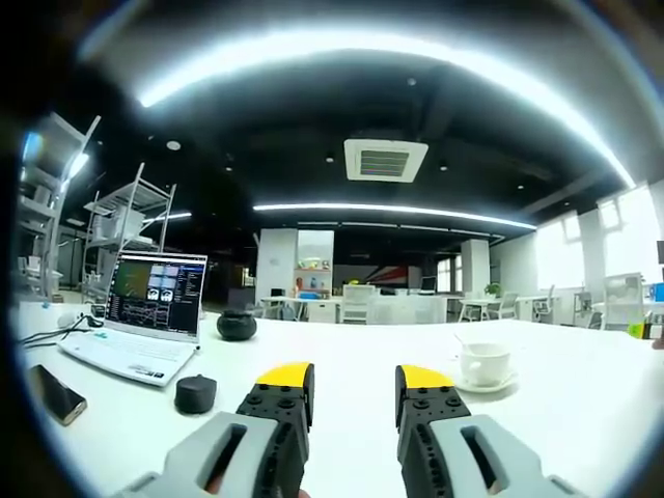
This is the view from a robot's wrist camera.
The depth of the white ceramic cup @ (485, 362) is 0.281 m.
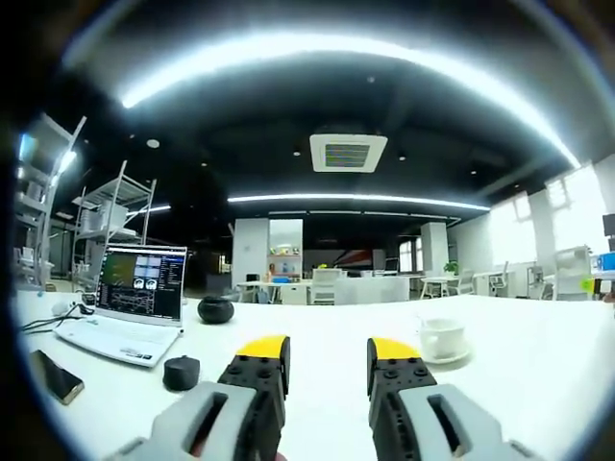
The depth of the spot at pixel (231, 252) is 5.244 m.
